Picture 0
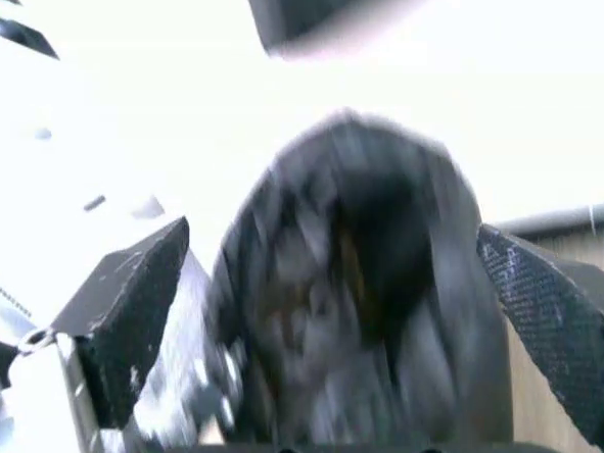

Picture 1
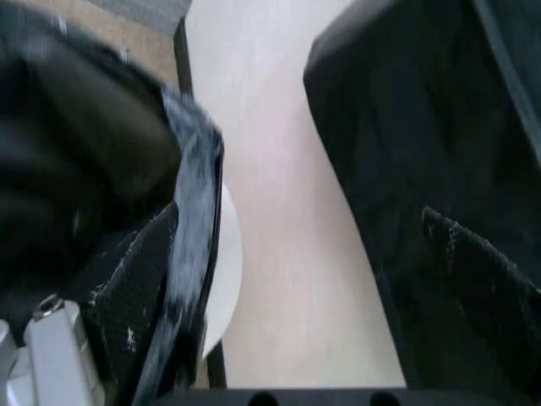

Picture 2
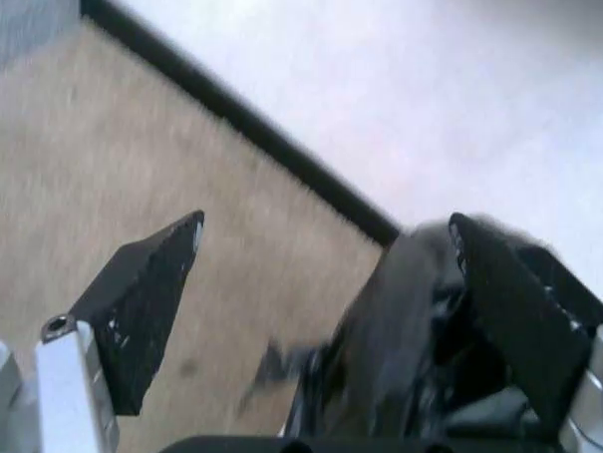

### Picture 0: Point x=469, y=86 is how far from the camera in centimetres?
45 cm

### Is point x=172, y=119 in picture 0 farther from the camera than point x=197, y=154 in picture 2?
Yes

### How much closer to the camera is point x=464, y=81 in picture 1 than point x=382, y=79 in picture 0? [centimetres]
31 cm

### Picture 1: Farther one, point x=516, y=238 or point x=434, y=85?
Point x=434, y=85

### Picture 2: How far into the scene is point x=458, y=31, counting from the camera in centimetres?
40 cm

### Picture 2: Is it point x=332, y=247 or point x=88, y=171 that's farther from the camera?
Point x=332, y=247

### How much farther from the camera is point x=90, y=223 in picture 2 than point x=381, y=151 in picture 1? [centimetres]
19 cm

